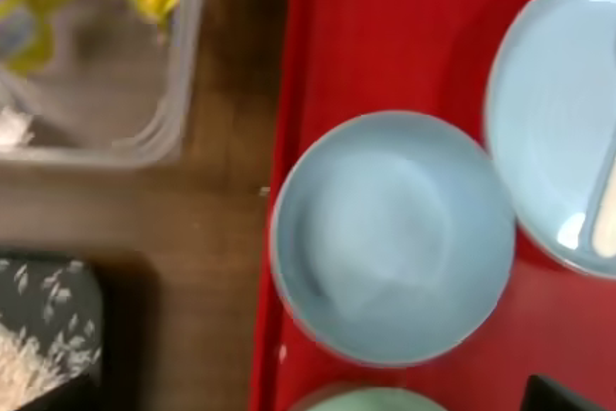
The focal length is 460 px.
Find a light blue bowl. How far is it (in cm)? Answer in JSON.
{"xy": [390, 237], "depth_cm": 26.4}
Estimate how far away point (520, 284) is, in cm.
28.1
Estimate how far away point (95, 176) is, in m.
0.240
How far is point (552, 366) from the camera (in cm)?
28.7
